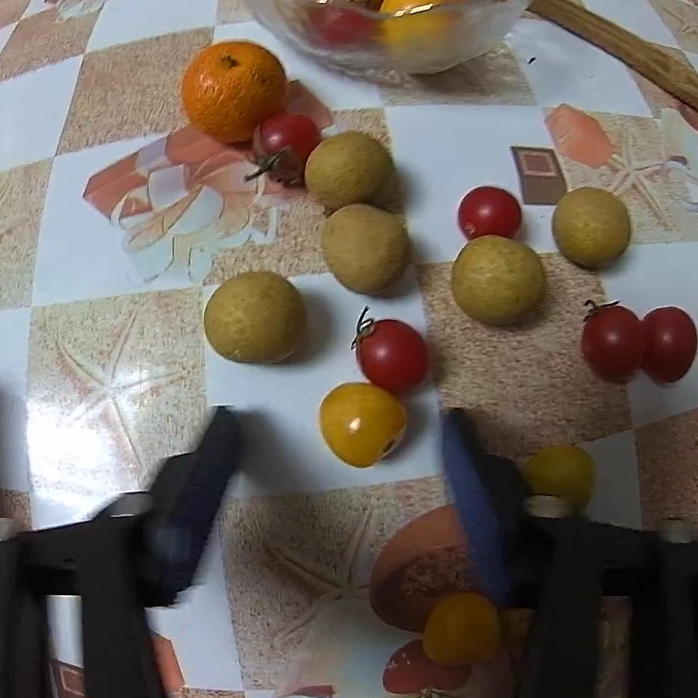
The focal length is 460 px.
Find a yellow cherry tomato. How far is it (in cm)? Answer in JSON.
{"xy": [363, 424], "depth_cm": 10.8}
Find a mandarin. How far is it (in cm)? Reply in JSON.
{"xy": [235, 90], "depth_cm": 13.1}
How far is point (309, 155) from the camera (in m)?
0.133
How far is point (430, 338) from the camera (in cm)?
13.3
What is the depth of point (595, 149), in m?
0.157
